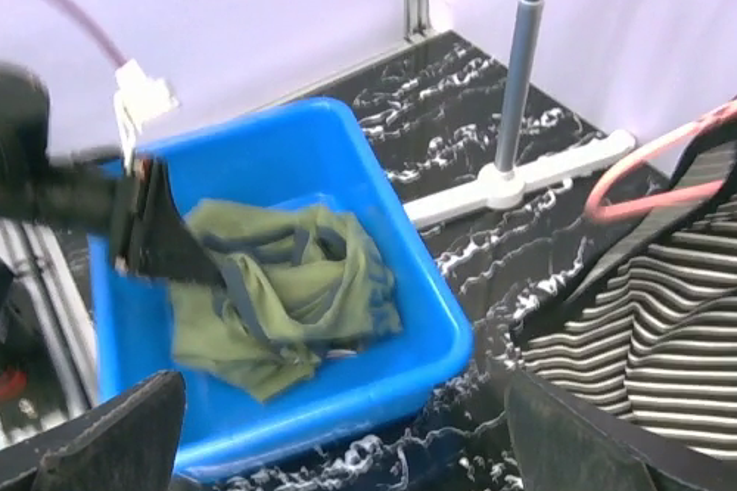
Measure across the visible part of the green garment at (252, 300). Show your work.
True size: about 22.6 cm
Edge pixels: (171, 297), (393, 307)
Apparent size = sqrt((393 - 171)^2 + (307 - 297)^2) = 222 px
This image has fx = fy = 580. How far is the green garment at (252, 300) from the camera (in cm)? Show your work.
Depth = focal length * true size / apparent size = 580 * 22.6 / 222 = 59.0 cm
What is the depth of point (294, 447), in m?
0.526
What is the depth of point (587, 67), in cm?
75.4
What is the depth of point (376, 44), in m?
1.002
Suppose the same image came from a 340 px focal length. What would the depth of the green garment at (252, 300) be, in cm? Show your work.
Depth = focal length * true size / apparent size = 340 * 22.6 / 222 = 34.6 cm
